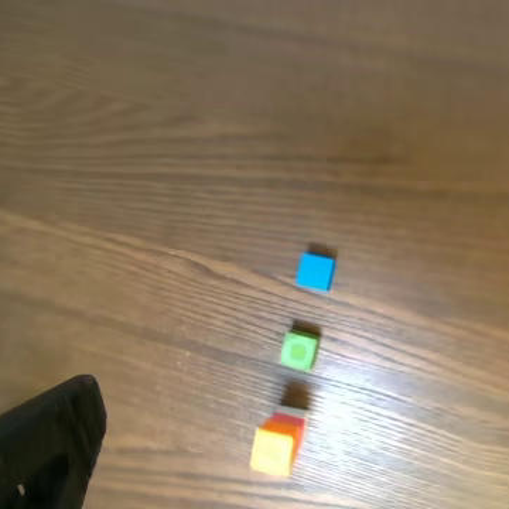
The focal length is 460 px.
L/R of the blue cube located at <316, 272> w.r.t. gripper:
left
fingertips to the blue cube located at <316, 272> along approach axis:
243 mm
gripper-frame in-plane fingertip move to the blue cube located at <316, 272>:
left: 12 mm / down: 108 mm
